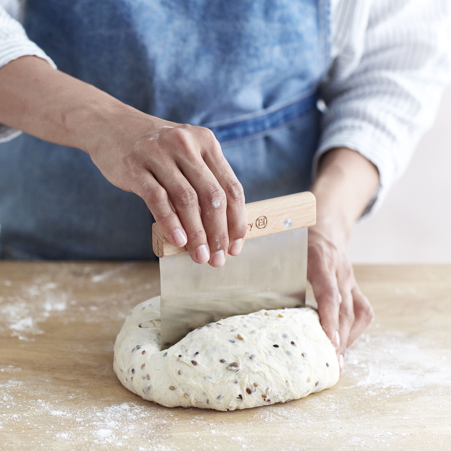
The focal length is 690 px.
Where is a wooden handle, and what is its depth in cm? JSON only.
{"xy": [259, 219], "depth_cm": 53.7}
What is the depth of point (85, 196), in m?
0.740
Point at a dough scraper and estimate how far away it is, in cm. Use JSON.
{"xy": [240, 273], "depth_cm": 55.3}
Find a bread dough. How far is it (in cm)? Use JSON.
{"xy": [227, 359], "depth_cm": 52.2}
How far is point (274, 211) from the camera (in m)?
0.543
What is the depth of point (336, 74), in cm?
75.2
